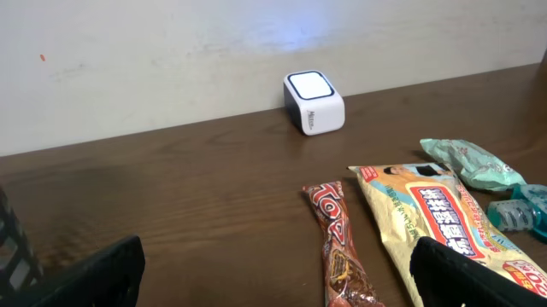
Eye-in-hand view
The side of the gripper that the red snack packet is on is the right.
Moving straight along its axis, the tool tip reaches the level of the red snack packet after 3 inches.
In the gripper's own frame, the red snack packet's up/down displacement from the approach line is 5 inches down.
